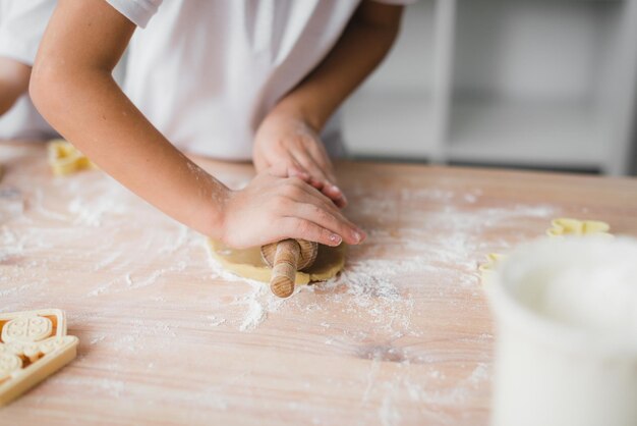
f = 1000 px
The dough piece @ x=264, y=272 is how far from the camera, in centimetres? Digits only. 102.4
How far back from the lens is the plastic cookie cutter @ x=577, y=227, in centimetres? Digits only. 112.1
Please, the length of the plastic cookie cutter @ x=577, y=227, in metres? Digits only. 0.071
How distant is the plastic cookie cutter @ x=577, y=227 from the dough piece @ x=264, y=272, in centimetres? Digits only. 36.4
